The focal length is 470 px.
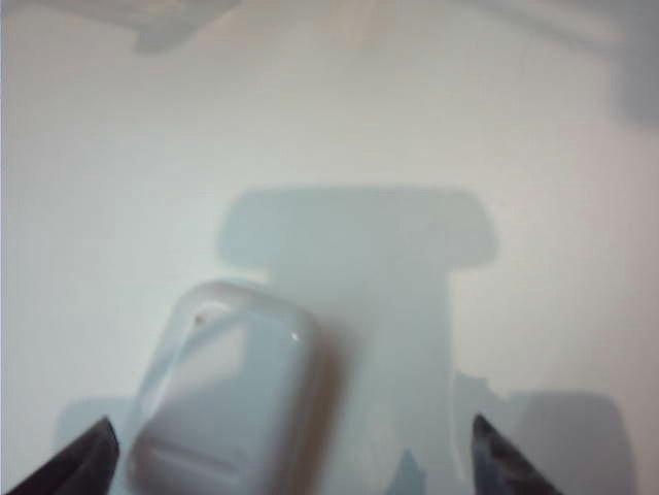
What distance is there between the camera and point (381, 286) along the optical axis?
13.9 cm

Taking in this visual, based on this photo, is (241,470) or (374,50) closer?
(241,470)

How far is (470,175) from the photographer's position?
0.149m

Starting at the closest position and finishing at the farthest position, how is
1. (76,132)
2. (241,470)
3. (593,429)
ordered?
(241,470) < (593,429) < (76,132)

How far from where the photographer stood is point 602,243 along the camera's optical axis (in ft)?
0.467

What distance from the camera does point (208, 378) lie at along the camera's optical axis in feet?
0.370

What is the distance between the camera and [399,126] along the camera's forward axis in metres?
0.154

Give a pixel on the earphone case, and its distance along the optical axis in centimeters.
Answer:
[221, 396], 11.1 centimeters

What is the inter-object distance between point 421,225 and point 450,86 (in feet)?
0.167

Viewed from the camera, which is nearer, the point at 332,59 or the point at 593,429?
the point at 593,429

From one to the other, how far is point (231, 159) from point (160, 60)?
45mm

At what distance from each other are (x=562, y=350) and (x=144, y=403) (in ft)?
0.370

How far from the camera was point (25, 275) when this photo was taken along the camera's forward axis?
0.140 metres

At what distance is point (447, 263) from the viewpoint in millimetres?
141

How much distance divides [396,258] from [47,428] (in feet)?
0.358

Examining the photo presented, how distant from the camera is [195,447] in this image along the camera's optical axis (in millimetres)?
108

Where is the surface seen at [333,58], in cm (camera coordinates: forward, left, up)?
(16.1, 0.2, 6.5)

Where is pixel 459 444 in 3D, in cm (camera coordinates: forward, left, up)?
(12.7, -3.3, -5.3)
